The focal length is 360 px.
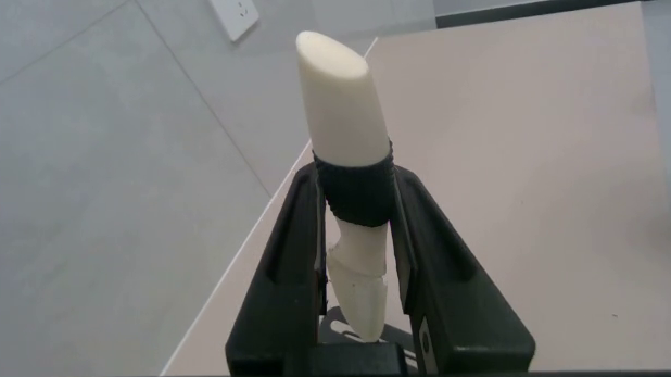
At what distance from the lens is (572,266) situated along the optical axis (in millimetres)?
431

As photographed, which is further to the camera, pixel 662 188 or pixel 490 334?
pixel 662 188

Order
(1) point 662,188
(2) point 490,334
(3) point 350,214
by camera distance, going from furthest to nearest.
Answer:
(1) point 662,188, (3) point 350,214, (2) point 490,334

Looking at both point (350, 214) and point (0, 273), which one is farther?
point (0, 273)

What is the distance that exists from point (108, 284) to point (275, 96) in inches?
16.67

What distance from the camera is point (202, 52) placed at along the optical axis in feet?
1.74

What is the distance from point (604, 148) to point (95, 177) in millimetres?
710

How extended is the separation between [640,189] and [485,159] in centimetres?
20.5

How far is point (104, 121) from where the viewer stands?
41.9cm

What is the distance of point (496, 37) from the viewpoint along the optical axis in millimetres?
846

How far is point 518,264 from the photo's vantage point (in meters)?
0.45

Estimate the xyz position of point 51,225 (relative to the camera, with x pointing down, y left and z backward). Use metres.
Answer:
(0.041, 0.315, -0.380)

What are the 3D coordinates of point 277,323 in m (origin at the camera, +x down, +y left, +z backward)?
(0.025, 0.011, -0.065)

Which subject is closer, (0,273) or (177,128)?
(0,273)

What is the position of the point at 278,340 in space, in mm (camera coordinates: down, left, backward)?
(27, 10, -61)

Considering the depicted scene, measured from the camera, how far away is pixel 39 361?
381mm

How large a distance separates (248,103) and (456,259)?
59.7 cm

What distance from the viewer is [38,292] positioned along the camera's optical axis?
0.38m

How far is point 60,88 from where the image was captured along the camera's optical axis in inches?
14.83

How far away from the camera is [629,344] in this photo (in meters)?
0.36

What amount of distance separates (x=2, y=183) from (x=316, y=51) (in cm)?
42.3

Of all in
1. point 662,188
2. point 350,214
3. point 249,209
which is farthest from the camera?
point 249,209

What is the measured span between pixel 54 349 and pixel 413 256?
1.614 feet
